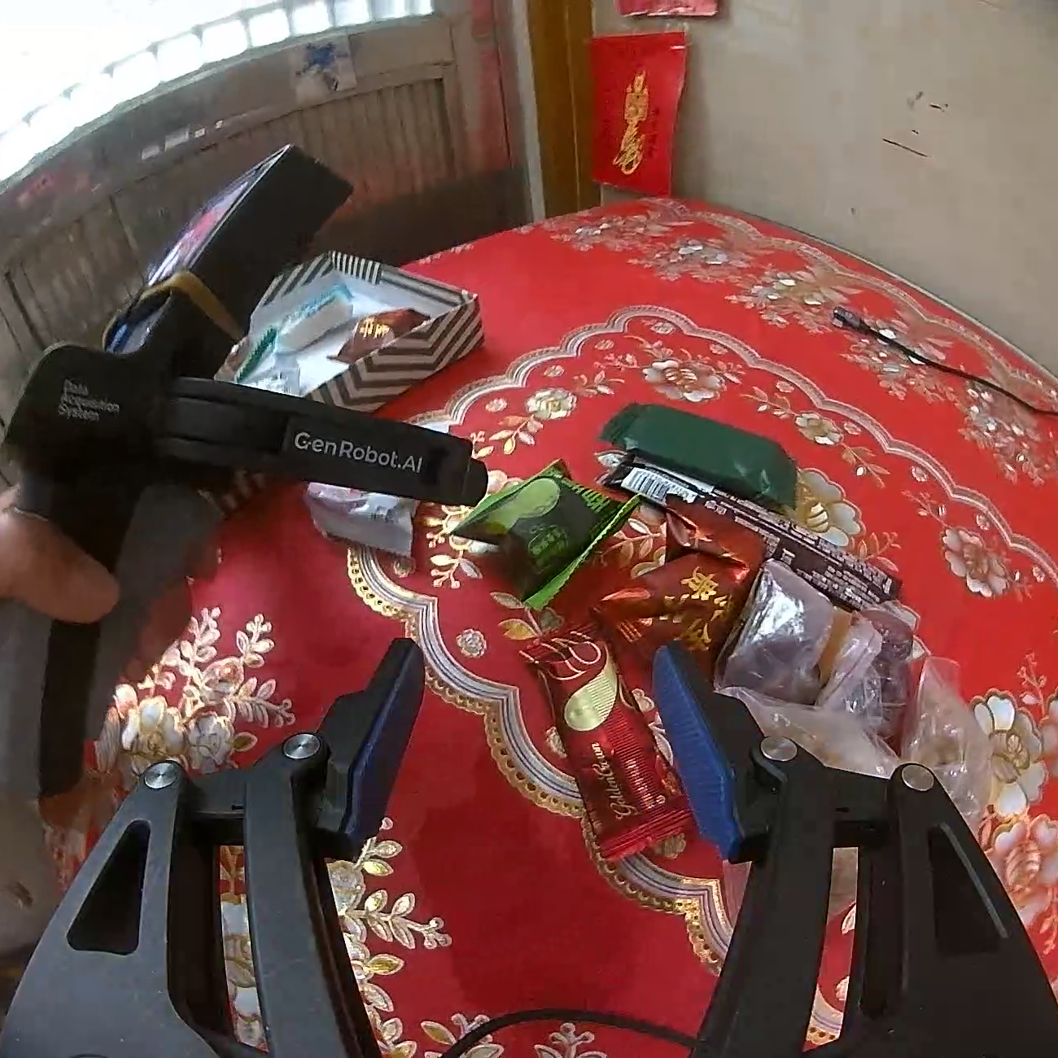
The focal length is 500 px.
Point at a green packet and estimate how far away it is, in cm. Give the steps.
Position in the image: (544, 523)
Opposite edges: (514, 485), (589, 556)
Span in pixels = sqrt((589 - 514)^2 + (556 - 485)^2) = 103 px
Actual span: about 4.0 cm
Depth = focal length * actual span / span in pixels = 500 * 4.0 / 103 = 19.4 cm
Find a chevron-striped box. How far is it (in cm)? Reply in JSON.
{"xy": [364, 383], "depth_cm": 26.2}
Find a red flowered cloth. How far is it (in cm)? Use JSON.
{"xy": [482, 902], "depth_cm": 12.9}
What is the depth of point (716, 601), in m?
0.160
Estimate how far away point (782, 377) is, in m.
0.278
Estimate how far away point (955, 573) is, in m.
0.183
